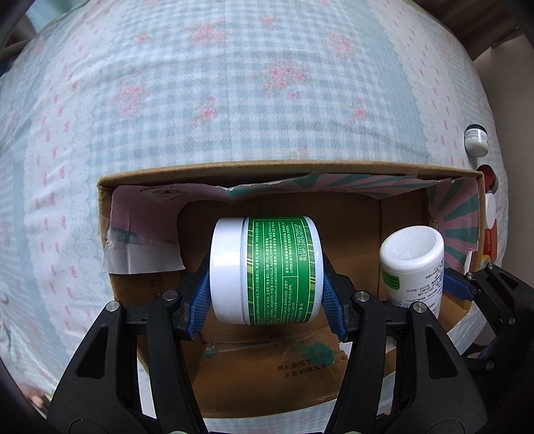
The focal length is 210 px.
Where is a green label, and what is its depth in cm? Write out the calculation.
Position in the image: (280, 259)
Endpoints: (246, 271), (315, 270)
Size in pixels = √((315 - 246)² + (271 - 270)²) = 69 px
Physical size ≈ 3.2 cm
Depth = focal length × physical size / size in pixels = 210 × 3.2 / 69 = 9.7 cm
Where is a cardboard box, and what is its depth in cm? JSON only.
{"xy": [245, 371], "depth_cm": 13.6}
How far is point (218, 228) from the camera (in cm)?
10.7
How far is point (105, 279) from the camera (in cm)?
16.4
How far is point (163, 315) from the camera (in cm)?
6.2
